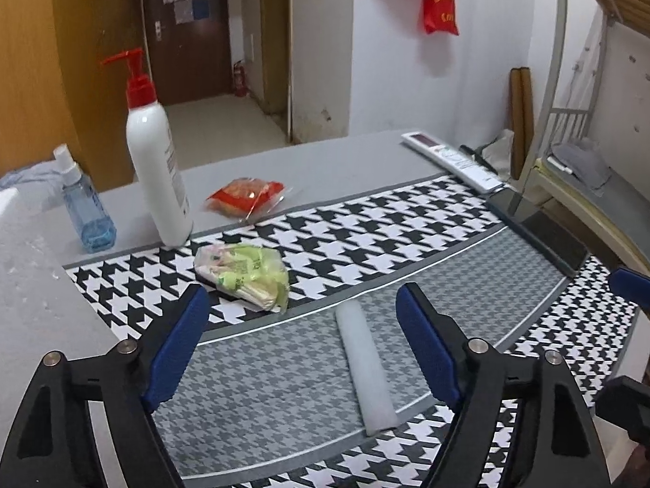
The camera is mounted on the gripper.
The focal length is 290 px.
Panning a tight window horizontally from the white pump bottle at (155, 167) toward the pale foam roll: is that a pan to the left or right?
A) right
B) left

A

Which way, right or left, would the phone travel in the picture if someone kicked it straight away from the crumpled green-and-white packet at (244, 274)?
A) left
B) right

B

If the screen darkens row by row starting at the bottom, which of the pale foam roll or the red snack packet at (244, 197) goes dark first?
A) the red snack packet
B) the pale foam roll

B

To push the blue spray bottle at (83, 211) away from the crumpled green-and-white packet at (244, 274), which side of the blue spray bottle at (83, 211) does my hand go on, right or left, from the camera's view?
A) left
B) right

B

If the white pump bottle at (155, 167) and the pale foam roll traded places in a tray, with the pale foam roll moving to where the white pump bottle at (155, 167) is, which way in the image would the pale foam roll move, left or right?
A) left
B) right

A

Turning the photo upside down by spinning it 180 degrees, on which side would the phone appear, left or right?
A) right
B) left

B

